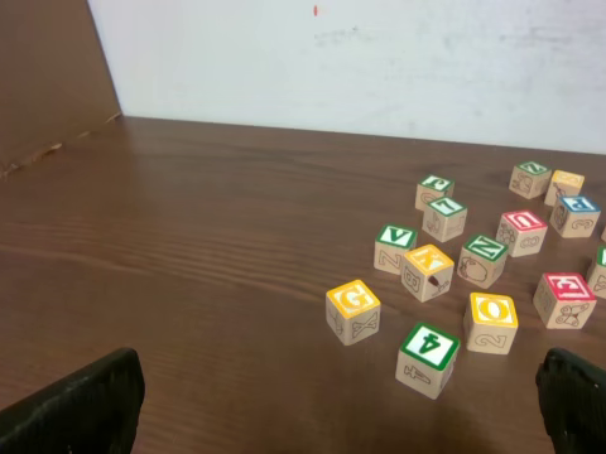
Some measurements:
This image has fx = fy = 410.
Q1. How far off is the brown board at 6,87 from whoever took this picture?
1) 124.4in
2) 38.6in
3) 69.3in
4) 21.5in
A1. 4

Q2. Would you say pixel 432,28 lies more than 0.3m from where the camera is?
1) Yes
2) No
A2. 1

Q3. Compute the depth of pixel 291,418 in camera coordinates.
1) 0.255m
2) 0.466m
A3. 1

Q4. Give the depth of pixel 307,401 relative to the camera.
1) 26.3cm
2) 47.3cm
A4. 1

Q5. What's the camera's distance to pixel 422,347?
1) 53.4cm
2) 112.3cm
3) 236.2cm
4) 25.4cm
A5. 4

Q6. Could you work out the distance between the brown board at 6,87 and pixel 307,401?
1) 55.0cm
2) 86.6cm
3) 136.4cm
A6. 1

